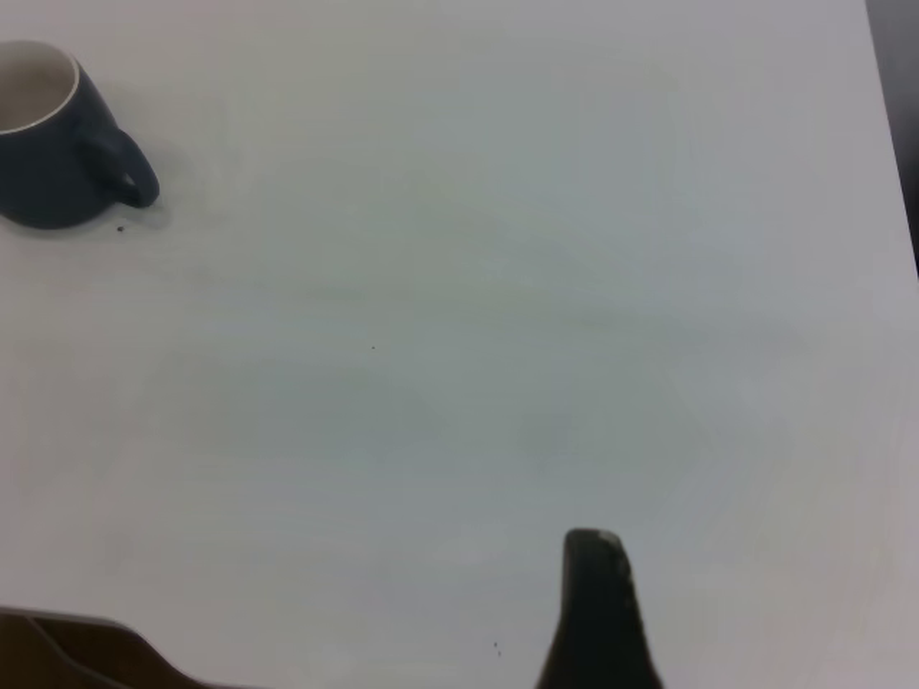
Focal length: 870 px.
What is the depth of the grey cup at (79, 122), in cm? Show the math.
Physical span ≈ 10.0 cm
Endpoints: (79, 63), (79, 224)
Span in pixels = 224 - 63 = 161 px
Distance = focal length * physical span / span in pixels = 870 * 10.0 / 161 = 54.0 cm
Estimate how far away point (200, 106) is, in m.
0.62
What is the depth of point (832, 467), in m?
0.49
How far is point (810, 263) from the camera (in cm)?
56.0
